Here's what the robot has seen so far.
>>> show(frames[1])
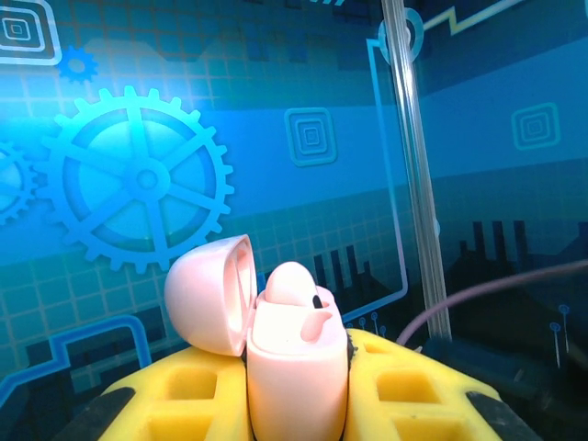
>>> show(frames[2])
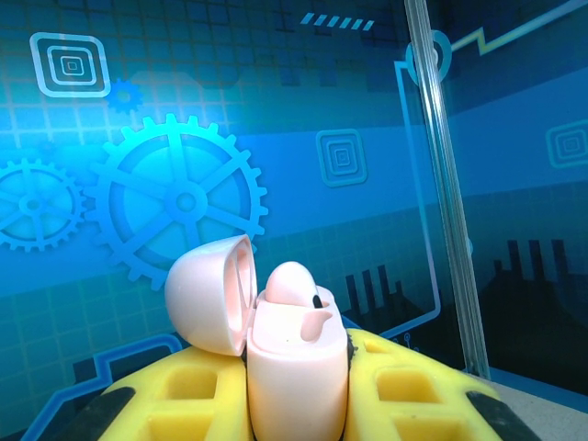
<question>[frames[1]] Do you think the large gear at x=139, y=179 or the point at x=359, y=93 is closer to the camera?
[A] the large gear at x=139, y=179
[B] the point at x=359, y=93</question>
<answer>[A] the large gear at x=139, y=179</answer>
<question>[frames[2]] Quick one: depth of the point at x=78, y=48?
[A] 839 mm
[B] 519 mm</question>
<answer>[B] 519 mm</answer>
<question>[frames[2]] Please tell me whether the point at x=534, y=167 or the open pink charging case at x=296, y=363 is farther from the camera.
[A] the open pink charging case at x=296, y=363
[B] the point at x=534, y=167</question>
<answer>[B] the point at x=534, y=167</answer>
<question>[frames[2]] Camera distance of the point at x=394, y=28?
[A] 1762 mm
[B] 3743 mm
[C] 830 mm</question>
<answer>[C] 830 mm</answer>
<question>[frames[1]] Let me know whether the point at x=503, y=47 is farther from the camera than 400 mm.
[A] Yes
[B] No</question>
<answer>[A] Yes</answer>
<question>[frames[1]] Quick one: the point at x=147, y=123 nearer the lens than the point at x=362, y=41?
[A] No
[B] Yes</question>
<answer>[B] Yes</answer>
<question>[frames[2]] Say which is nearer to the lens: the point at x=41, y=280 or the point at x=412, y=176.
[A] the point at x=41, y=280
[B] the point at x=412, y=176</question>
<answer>[A] the point at x=41, y=280</answer>
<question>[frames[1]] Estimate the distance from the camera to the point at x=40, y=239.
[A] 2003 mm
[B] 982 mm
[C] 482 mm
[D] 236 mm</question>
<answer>[C] 482 mm</answer>
